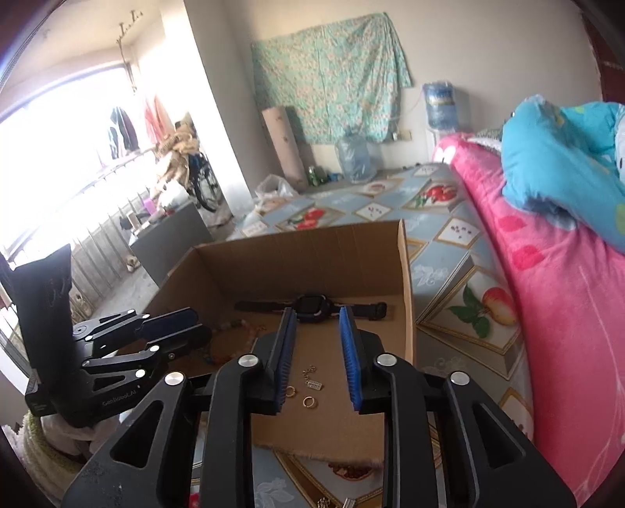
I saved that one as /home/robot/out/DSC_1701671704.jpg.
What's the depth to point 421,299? 11 inches
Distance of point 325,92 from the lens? 67 inches
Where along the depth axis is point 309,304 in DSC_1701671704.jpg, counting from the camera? 13 inches
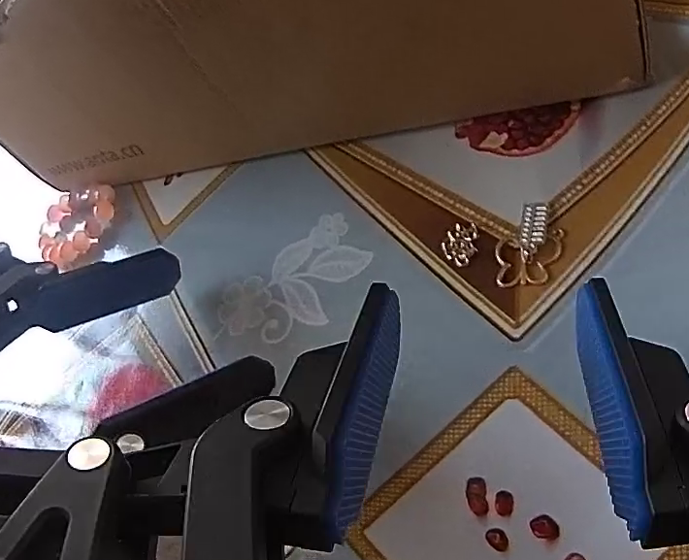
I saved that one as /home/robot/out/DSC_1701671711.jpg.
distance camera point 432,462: 6 inches
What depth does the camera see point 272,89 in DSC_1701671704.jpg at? 69 inches
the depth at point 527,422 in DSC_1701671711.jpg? 6 inches
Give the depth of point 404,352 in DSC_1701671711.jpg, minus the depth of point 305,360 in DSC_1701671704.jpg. -4 inches
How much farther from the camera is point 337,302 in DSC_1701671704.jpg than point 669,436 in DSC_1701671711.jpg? 10 inches
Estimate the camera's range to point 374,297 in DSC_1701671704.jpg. 13 inches
